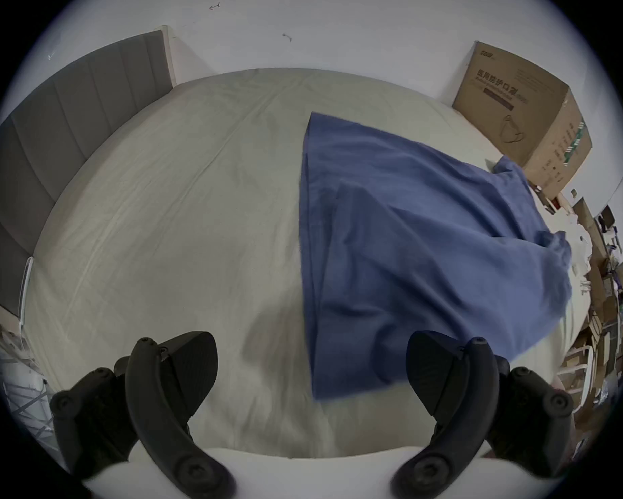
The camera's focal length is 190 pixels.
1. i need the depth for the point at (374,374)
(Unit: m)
about 0.110 meters
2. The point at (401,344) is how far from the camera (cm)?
about 12.0 centimeters
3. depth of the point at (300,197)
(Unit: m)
about 0.183 meters
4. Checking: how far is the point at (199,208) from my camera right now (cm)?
about 16.8 centimeters
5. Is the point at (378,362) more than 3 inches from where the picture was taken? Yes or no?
yes
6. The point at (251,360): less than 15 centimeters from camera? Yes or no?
yes
